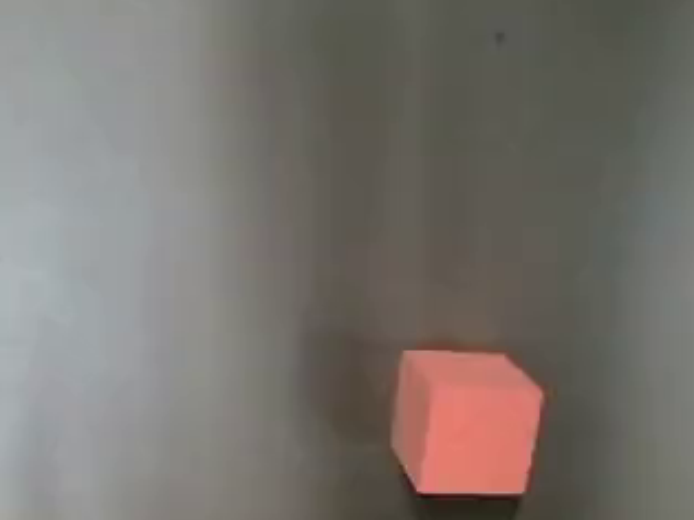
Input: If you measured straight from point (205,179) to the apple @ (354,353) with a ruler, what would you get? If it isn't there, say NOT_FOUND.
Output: NOT_FOUND
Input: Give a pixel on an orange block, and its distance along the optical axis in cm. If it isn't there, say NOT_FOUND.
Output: (468,419), 43.8 cm
